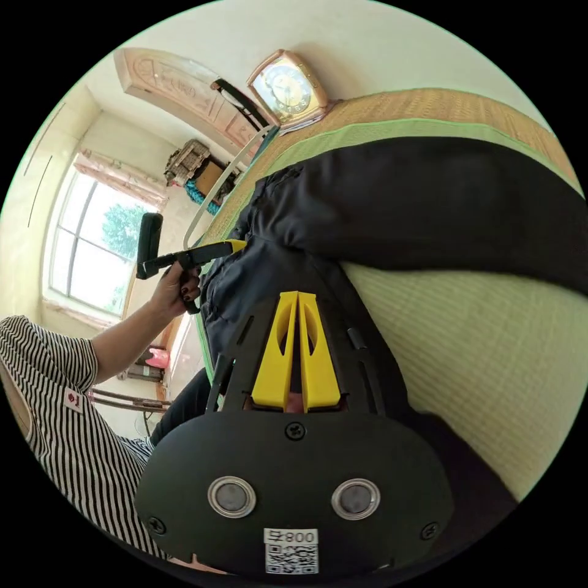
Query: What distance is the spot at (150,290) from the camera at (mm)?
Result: 2294 millimetres.
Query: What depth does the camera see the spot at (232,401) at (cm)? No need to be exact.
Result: 6 centimetres.
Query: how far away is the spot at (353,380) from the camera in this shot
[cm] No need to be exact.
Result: 7 centimetres.
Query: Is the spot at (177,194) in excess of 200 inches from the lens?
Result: Nope.
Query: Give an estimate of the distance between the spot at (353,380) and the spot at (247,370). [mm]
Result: 45 millimetres.
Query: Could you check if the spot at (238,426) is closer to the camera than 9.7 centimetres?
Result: Yep.
